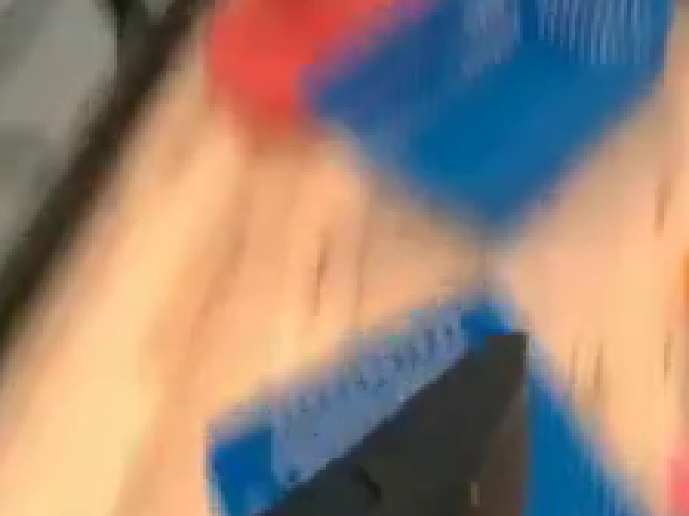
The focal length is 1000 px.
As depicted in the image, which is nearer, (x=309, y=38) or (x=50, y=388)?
(x=50, y=388)

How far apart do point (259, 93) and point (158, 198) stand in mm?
73

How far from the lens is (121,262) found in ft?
1.680

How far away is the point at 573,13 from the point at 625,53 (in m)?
0.061

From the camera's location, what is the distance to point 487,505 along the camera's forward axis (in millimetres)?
77

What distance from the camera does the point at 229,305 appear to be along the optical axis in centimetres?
46.9

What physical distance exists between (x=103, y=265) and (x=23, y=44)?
2.004 meters

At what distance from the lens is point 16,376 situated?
0.488 meters

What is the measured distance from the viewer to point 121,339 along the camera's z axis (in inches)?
18.85

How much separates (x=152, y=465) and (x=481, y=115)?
214 millimetres

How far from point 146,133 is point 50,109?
5.552 ft

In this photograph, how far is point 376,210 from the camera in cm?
47.3

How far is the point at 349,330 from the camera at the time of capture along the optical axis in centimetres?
43.5

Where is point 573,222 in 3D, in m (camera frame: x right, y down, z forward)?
(0.100, -0.015, 0.426)

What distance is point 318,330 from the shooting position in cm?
44.1

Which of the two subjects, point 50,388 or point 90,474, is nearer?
point 90,474

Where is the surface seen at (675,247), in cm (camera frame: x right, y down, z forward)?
(13.7, -0.4, 39.8)

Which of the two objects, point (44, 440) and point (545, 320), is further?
point (44, 440)

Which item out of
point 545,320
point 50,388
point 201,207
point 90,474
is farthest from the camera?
point 201,207

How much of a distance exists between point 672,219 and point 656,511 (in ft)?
0.430

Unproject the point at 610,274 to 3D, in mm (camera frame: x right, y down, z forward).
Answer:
(110, 7, 401)

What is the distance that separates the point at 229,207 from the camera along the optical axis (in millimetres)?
510

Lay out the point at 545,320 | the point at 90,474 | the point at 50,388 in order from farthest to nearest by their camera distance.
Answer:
the point at 50,388, the point at 90,474, the point at 545,320
